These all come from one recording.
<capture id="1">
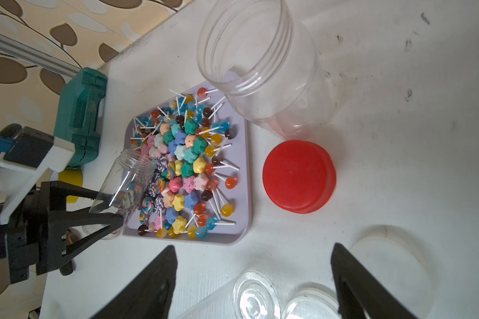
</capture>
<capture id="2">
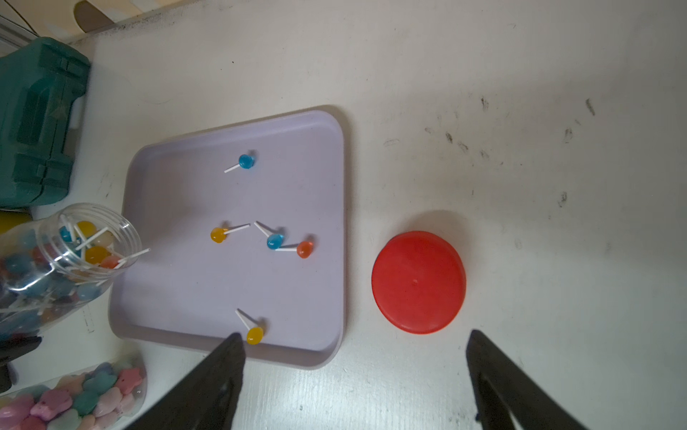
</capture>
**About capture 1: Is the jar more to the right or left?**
left

